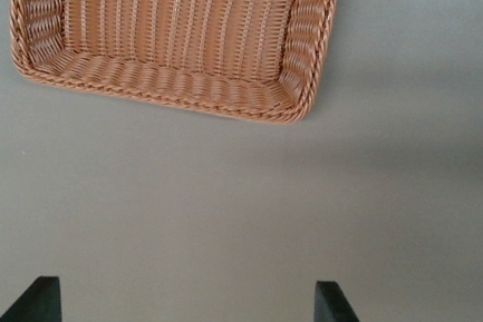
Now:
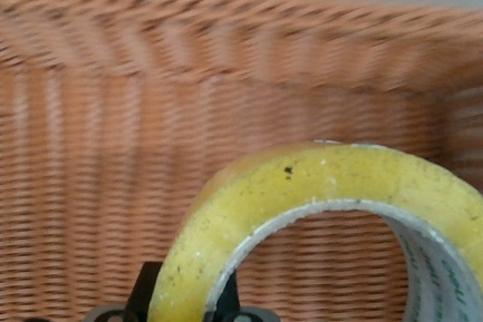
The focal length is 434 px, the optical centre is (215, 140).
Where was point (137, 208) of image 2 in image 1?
out of view
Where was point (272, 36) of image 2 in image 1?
out of view
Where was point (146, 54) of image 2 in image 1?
out of view
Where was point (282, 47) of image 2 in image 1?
out of view
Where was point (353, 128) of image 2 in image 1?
out of view
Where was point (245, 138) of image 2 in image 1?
out of view
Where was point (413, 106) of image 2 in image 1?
out of view
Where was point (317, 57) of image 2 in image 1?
out of view
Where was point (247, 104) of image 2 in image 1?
out of view
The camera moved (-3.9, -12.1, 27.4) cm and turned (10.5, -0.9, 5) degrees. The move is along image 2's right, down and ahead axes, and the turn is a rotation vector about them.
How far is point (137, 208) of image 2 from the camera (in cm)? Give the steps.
Same point in image 1: out of view, so can't triangulate
Depth ≈ 26.5 cm
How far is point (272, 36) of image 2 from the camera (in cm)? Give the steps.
Same point in image 1: out of view, so can't triangulate
Depth ≈ 20.7 cm
